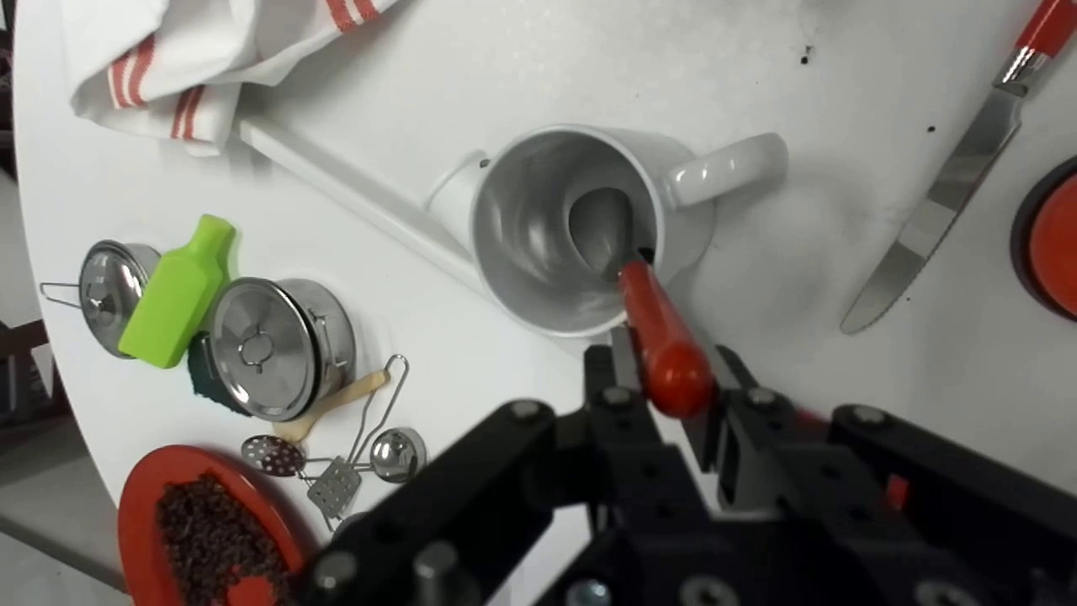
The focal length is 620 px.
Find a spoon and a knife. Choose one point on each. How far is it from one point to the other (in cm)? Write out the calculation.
Spoon: pixel (398, 451), depth ≈ 42.3 cm
Knife: pixel (1053, 23), depth ≈ 22.5 cm
Offset in the image plane ≈ 34.8 cm
Depth offset = 42.3 - 22.5 = 19.8 cm
Distance = √(offset in the image plane² + depth offset²) = √(34.8² + 19.8²) = 40.0 cm
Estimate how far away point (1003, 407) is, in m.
0.27
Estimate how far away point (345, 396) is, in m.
0.44
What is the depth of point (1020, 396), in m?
0.27
